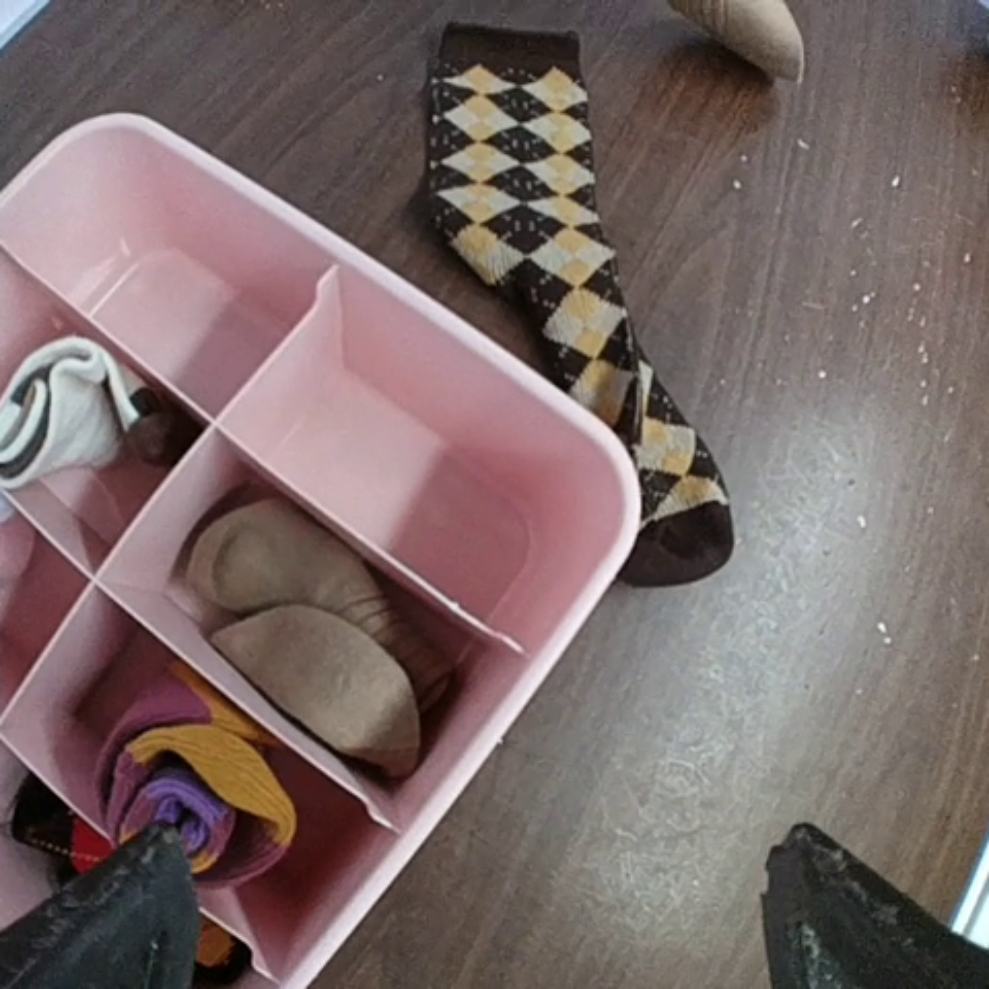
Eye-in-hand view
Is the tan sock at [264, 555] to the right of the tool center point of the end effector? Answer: No
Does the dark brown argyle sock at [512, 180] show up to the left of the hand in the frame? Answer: No
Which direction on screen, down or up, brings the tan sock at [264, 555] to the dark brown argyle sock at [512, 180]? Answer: up
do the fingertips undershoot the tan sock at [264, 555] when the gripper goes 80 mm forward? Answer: Yes
